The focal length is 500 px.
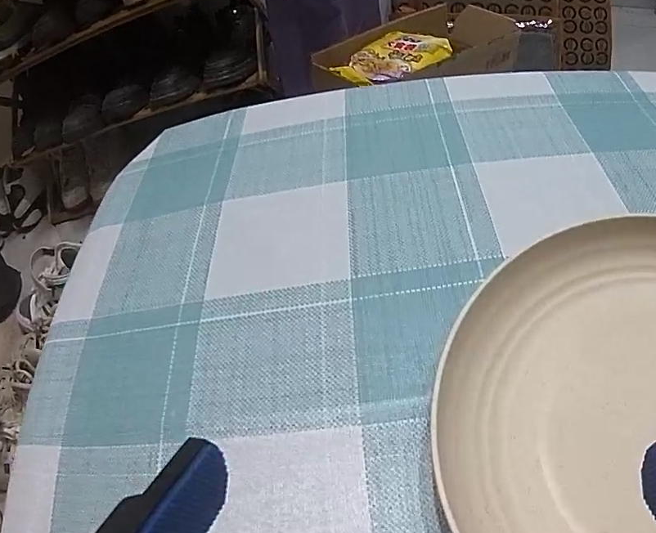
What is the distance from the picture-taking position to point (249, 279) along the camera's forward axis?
0.838ft

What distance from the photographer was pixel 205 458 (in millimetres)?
103

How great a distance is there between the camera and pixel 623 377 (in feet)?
0.568

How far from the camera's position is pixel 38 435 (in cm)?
21.8

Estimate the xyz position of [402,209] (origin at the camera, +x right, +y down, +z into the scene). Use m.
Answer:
(0.039, -0.030, 0.266)

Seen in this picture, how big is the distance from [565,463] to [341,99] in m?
0.290

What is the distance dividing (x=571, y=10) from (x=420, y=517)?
110.4cm

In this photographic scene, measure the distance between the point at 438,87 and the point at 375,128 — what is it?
0.066m

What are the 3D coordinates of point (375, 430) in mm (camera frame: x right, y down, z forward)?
(17, 63, 187)

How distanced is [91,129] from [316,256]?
34.64 inches

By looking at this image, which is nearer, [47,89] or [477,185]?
[477,185]

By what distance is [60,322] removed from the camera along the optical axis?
267mm

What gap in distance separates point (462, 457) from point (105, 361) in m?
0.183

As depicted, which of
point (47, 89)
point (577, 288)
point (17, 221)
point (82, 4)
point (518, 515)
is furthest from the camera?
point (17, 221)

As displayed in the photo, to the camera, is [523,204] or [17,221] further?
[17,221]

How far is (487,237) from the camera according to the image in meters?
0.240

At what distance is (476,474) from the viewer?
0.153 m

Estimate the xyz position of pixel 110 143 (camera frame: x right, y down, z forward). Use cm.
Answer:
(-52.5, -28.8, 108.6)

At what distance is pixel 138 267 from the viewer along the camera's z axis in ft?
0.922

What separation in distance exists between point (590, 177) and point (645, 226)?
0.073 meters

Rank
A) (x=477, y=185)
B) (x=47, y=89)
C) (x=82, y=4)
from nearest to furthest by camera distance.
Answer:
(x=477, y=185), (x=82, y=4), (x=47, y=89)

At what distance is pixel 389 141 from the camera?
0.310 meters

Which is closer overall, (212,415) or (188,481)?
(188,481)
